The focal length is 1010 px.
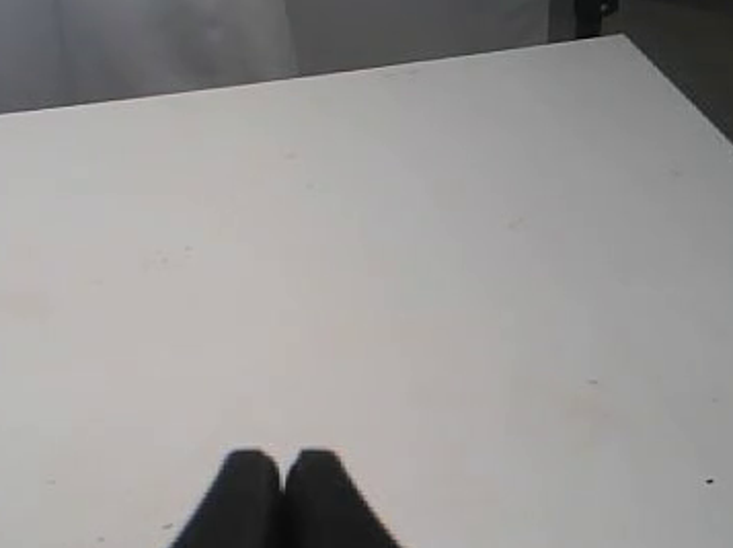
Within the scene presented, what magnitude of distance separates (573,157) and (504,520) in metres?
0.280

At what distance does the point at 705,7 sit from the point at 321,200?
2287 millimetres

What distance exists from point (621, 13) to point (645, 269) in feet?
7.409

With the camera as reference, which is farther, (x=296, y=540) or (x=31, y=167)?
(x=31, y=167)

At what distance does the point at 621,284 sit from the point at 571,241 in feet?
0.139

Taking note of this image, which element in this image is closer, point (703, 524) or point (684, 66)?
point (703, 524)

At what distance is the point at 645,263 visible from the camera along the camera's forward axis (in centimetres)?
48.5

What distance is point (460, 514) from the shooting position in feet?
1.165

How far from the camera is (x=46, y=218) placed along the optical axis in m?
0.547

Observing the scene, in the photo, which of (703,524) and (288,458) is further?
(288,458)

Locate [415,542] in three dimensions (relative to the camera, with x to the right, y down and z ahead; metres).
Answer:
(0.017, 0.091, 0.345)

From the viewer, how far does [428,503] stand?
35.9cm

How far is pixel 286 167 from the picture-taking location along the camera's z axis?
58.6 centimetres

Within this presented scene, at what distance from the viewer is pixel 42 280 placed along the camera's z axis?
0.493 meters

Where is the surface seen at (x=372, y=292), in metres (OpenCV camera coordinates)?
(0.003, 0.009, 0.473)

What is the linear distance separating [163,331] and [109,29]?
455 millimetres

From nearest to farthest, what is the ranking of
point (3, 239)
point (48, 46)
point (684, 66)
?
1. point (3, 239)
2. point (48, 46)
3. point (684, 66)

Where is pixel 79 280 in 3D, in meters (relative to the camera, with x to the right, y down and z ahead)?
(-0.142, 0.003, 0.491)

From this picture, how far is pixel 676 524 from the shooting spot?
350 millimetres

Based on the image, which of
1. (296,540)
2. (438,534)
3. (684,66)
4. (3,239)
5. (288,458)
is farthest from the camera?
(684,66)

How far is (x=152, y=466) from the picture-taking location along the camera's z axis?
0.378 meters

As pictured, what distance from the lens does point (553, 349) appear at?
0.432m

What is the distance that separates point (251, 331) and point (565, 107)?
0.925 feet
